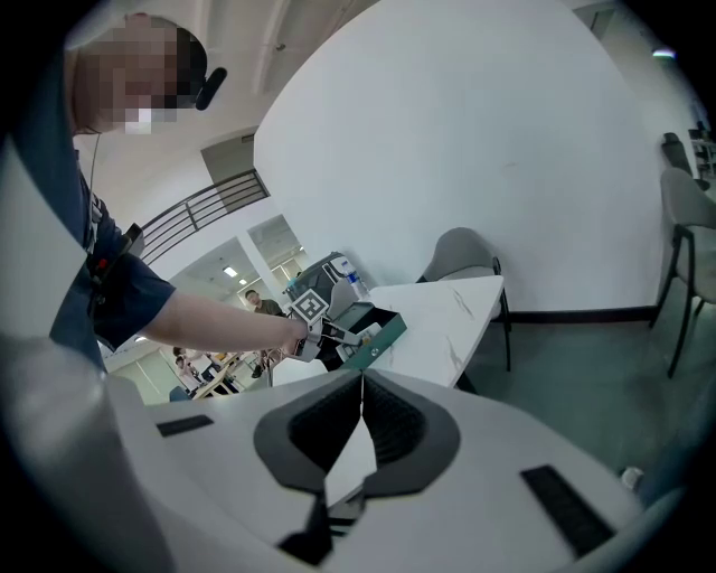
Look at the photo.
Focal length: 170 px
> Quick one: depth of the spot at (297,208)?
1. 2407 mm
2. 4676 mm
1
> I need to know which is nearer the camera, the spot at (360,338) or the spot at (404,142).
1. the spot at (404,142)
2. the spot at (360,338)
2
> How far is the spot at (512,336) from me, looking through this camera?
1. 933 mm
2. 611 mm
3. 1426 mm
1
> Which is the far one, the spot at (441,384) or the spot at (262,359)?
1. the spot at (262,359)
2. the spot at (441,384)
1
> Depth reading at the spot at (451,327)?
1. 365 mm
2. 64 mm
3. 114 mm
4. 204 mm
1
